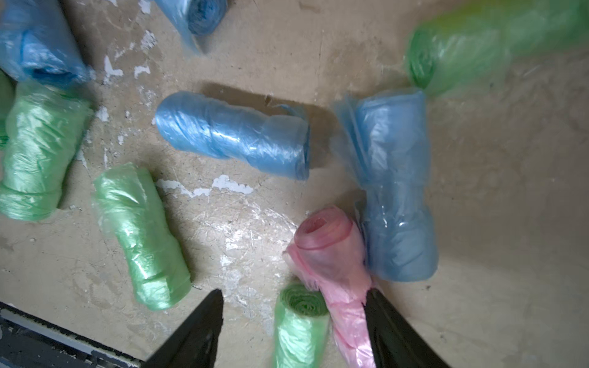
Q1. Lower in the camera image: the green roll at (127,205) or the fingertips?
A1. The fingertips are lower in the camera image.

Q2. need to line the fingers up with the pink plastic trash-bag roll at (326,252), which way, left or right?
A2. From what I can see, right.

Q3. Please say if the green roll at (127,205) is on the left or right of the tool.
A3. Left, as far as I can tell.

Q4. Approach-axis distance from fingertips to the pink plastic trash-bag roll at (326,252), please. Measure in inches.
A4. 1.1 in or so.

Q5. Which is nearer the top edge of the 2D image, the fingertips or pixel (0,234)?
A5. Pixel (0,234) is nearer the top of the 2D image than the fingertips.

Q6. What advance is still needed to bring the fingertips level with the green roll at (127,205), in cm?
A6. Something like 6.6 cm.

